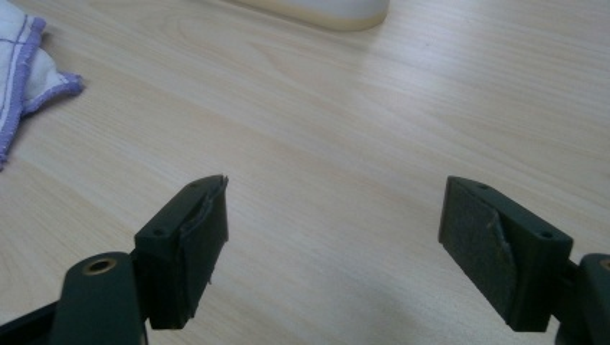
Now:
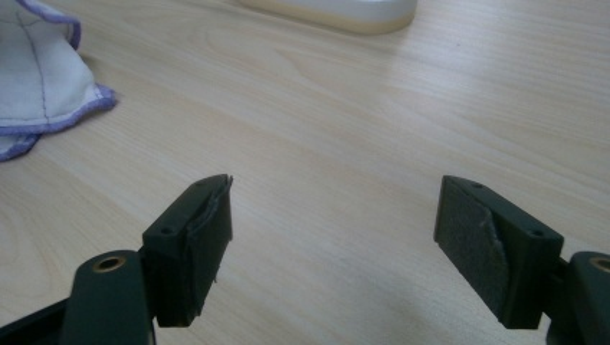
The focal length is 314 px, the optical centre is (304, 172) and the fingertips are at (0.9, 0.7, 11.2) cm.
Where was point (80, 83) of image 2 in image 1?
[40, 68]
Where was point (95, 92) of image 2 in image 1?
[59, 77]
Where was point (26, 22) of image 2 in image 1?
out of view
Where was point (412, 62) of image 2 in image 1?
[383, 59]
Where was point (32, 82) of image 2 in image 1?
out of view
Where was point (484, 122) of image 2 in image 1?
[450, 120]
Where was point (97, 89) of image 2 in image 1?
[60, 75]
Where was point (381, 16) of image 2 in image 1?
[355, 13]
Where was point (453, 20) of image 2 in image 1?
[423, 21]
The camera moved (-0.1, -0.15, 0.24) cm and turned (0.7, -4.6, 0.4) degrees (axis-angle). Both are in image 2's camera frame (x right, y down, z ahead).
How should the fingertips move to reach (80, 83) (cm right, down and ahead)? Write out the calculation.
Same point in image 1: (40, 68)
Lens distortion: small
Without the rotation = (40, 68) rotated by (-0.7, 4.6, -0.4) degrees = (81, 80)
Parallax in y = 80 - 83 = -3 px, too small to triangulate
Estimated depth ≈ 21.4 cm
Right of the camera ≈ -15.4 cm
Down from the camera ≈ -6.2 cm
From the fingertips = (right, down, depth) - fingertips = (-15.4, -6.2, 21.4) - (0.9, 0.7, 11.2) = (-16.3, -6.9, 10.2) cm
If I closed now, would that point be between the fingertips? no
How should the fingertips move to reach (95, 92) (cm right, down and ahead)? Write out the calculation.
Same point in image 1: (59, 77)
Lens distortion: small
Without the rotation = (59, 77) rotated by (-0.7, 4.6, -0.4) degrees = (97, 88)
Parallax in y = 88 - 92 = -4 px, too small to triangulate
Estimated depth ≈ 20.8 cm
Right of the camera ≈ -14.0 cm
Down from the camera ≈ -5.3 cm
From the fingertips = (right, down, depth) - fingertips = (-14.0, -5.3, 20.8) - (0.9, 0.7, 11.2) = (-14.9, -6.0, 9.6) cm
If I closed now, would that point be between the fingertips? no
